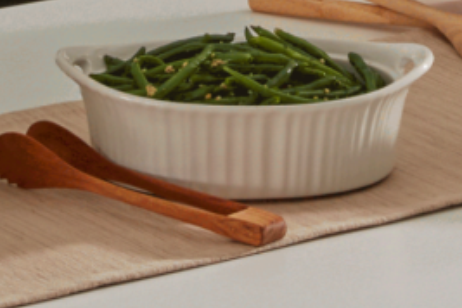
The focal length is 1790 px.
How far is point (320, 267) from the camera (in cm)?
124.9
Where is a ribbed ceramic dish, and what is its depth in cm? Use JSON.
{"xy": [253, 130], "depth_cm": 129.8}
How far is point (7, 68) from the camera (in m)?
1.649
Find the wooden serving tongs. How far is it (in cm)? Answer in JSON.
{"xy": [94, 173], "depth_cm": 134.3}
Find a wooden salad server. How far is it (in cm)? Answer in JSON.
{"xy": [372, 14], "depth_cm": 175.2}
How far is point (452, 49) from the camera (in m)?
1.657
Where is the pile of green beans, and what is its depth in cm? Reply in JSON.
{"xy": [239, 71], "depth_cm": 134.7}
